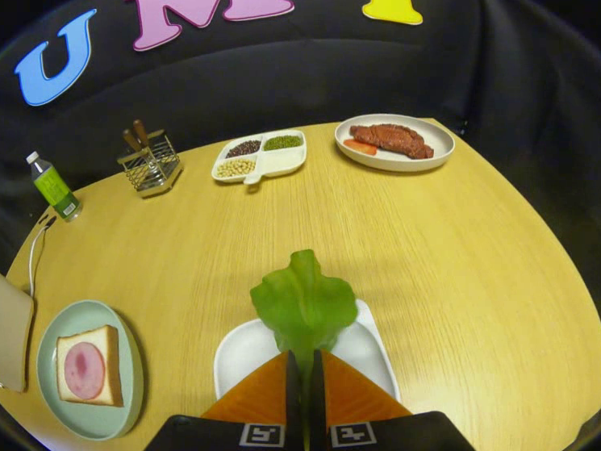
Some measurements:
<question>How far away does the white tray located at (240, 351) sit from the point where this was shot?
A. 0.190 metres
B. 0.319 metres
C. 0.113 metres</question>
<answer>A</answer>
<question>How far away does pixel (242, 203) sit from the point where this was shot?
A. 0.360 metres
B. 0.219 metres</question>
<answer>A</answer>
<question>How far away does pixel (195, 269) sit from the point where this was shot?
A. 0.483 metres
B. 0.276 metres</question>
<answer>B</answer>
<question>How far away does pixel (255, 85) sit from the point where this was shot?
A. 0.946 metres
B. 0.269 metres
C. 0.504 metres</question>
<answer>C</answer>
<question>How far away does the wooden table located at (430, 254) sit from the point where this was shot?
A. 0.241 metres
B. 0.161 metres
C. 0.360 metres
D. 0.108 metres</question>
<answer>A</answer>
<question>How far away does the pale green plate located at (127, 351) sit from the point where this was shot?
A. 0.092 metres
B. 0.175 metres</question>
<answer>B</answer>
